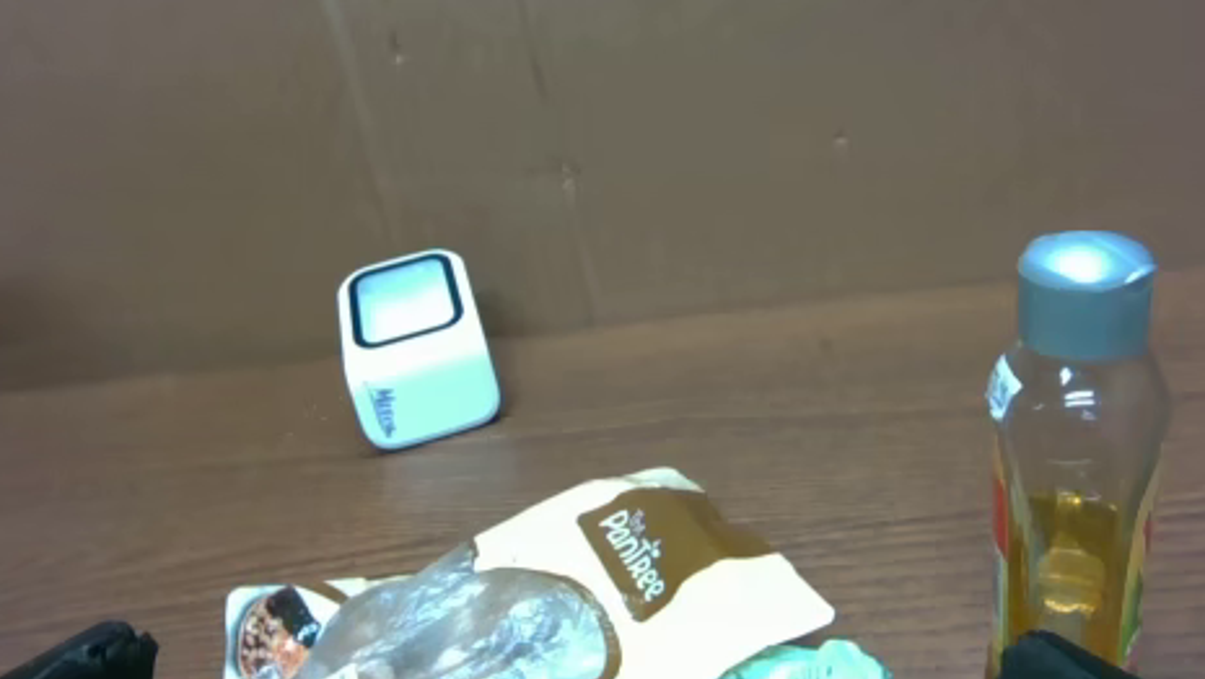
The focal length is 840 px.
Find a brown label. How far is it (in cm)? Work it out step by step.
Location: (659, 535)
Edges: (606, 571), (716, 513)
Apparent span = √((716 - 606)² + (571 - 513)²) = 124 px
Actual span ≈ 5.3 cm
Depth = focal length · actual span / apparent span = 840 · 5.3 / 124 = 35.9 cm
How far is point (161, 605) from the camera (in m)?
0.441
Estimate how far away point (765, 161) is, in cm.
57.5
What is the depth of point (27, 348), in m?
0.801
